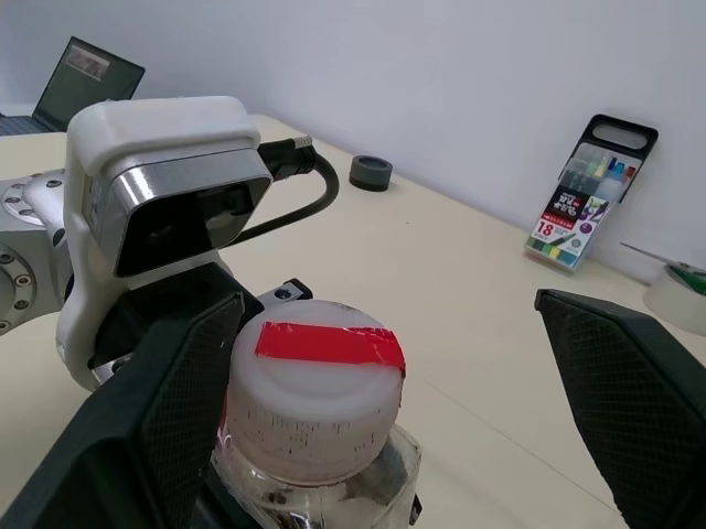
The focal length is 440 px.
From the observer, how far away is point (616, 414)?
2.86 inches

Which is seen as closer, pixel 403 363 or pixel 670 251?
pixel 403 363

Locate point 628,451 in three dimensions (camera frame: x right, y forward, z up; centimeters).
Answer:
(4.6, 7.0, -3.0)

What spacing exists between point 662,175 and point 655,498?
586 millimetres

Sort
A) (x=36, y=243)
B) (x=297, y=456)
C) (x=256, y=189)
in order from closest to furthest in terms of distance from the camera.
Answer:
(x=297, y=456) → (x=256, y=189) → (x=36, y=243)

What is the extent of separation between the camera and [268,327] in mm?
97

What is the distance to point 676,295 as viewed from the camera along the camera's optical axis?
18.89 inches

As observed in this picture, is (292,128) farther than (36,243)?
Yes

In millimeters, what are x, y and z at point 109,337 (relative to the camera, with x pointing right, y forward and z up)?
(-78, 143, -24)

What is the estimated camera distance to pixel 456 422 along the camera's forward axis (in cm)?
30.5

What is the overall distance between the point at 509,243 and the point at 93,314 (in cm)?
54.7

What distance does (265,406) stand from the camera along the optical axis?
0.280 ft

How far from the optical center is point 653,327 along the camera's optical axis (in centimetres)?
7.5

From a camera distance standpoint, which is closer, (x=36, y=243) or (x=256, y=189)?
(x=256, y=189)

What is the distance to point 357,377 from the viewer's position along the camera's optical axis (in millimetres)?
89

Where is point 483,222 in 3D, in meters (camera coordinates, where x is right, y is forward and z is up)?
(0.201, 0.636, 0.063)

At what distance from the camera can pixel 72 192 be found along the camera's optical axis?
11.0 cm

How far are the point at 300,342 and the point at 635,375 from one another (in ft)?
0.202

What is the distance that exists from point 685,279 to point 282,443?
1.844 ft

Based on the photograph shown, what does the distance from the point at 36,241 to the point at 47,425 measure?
14.3 centimetres

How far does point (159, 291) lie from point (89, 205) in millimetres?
43

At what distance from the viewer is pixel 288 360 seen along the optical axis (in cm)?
9.1

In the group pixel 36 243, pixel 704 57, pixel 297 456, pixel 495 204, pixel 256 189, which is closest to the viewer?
pixel 297 456
